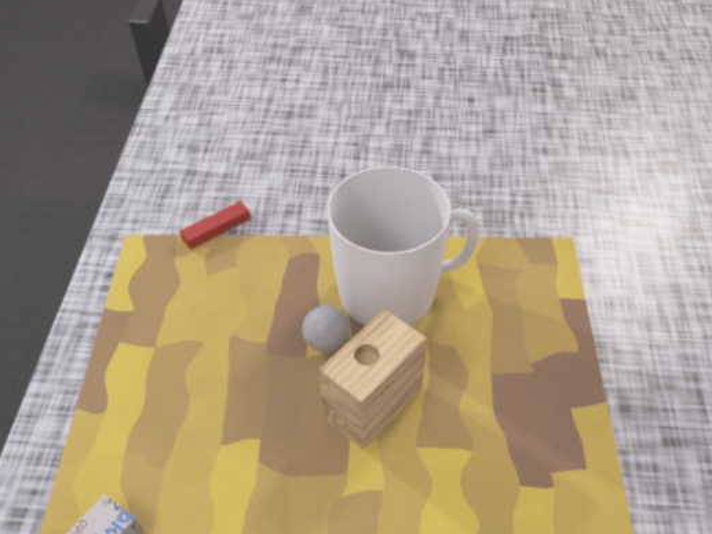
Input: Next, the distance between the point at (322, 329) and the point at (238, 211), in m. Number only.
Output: 0.183
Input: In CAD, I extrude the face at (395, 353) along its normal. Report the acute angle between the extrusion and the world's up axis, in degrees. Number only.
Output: 0
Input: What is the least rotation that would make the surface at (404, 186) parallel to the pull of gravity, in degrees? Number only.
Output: 1
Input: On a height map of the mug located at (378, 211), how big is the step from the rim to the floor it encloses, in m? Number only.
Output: 0.100
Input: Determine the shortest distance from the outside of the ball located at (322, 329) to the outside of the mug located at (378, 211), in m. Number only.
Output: 0.012
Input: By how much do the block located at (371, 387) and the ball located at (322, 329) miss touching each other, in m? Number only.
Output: 0.029
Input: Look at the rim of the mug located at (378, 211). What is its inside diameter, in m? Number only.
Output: 0.095
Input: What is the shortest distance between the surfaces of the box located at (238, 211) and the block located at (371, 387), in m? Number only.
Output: 0.210
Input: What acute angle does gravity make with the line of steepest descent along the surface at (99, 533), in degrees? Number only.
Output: 90
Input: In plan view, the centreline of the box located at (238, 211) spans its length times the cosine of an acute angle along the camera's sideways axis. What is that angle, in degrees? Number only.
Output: 36
